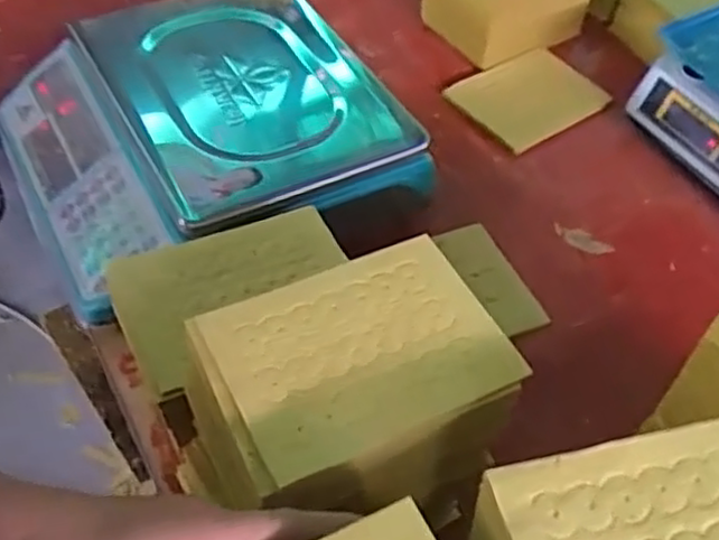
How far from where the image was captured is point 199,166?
63.3 centimetres

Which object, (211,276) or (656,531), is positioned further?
(211,276)

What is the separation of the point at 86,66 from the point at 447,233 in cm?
35.8

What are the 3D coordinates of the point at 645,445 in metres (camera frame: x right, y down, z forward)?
(0.137, 0.084, 0.368)

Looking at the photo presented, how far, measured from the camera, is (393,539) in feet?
1.099

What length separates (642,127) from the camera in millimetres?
833

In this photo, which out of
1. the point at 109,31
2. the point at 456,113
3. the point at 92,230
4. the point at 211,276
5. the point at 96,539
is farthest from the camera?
the point at 456,113

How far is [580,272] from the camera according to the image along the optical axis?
0.720 m

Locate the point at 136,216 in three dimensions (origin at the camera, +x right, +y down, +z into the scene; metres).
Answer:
(-0.179, -0.043, 0.627)

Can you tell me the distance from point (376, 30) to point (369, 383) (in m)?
0.673

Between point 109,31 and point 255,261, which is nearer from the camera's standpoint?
point 255,261

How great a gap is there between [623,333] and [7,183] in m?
1.311

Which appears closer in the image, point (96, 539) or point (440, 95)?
point (96, 539)

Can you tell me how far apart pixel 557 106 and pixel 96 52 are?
478 millimetres

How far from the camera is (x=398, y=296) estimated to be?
1.553ft

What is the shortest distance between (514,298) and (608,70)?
38.8 cm

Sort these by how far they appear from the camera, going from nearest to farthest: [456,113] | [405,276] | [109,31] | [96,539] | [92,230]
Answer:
[96,539] → [405,276] → [92,230] → [109,31] → [456,113]

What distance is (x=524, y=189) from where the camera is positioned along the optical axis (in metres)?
0.784

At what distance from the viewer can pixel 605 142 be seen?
2.750 feet

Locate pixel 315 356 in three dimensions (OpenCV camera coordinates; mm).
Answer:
(-25, 50, 443)

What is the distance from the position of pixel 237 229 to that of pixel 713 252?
0.464 meters

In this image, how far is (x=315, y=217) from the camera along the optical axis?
594mm

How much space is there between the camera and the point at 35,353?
62.74 inches
